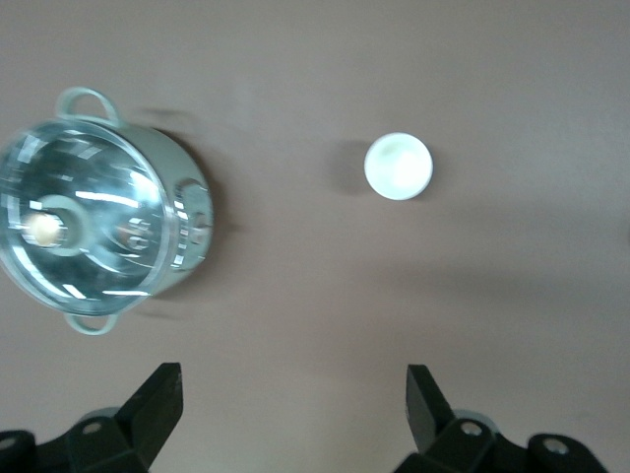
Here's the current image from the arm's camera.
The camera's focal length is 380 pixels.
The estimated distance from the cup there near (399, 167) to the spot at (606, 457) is 55.1 cm.
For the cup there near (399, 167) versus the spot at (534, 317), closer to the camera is the cup there near (399, 167).
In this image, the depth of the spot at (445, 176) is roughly 52.9 cm.
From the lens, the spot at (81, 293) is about 50.0 cm away.
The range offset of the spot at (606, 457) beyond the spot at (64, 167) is 9.8 cm.
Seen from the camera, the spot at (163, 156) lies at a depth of 47.3 cm.
